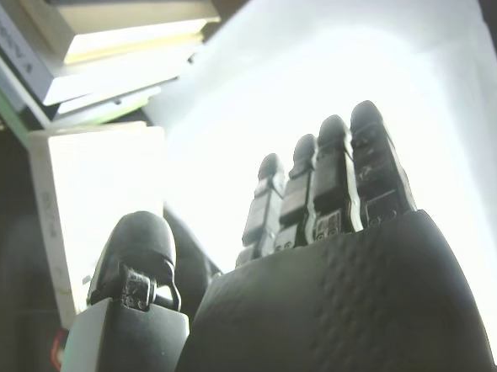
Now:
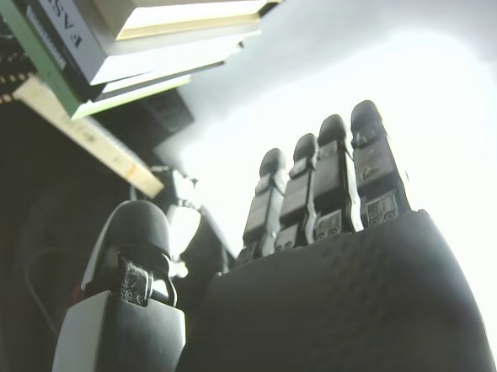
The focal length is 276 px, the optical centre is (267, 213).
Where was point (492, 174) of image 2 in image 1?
[436, 159]
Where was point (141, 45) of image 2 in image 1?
[87, 66]
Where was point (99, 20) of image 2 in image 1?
[47, 48]
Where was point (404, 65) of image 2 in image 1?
[343, 68]
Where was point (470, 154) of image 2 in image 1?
[414, 143]
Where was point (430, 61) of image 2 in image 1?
[364, 62]
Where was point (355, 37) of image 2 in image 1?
[298, 47]
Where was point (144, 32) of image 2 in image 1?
[89, 55]
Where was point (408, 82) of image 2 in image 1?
[349, 83]
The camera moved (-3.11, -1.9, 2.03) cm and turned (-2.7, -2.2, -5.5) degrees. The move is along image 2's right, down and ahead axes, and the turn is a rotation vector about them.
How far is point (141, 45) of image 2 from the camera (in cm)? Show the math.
In image 1: (87, 66)
Lens distortion: small
Without the rotation = (87, 66) rotated by (2.7, 2.2, 5.5) degrees = (112, 36)
Shift in x = 112 - 141 = -29 px
Pixels from centre = 112 - 267 = -155 px
Depth = (focal length × move right - pixels from centre × move ahead) / shift = (276 × (-3.11) - (-155) × 2.03) / (-29) = (-858.36 - (-314.65)) / (-29) = -543.71 / (-29) = 18.7 cm
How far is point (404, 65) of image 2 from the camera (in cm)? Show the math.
In image 1: (343, 68)
Lens distortion: small
Without the rotation = (343, 68) rotated by (2.7, 2.2, 5.5) degrees = (371, 58)
Shift in x = 371 - 404 = -33 px
Pixels from centre = 371 - 267 = 104 px
Depth = (focal length × move right - pixels from centre × move ahead) / shift = (276 × (-3.11) - 104 × 2.03) / (-33) = (-858.36 - 211.12) / (-33) = -1069.48 / (-33) = 32.4 cm
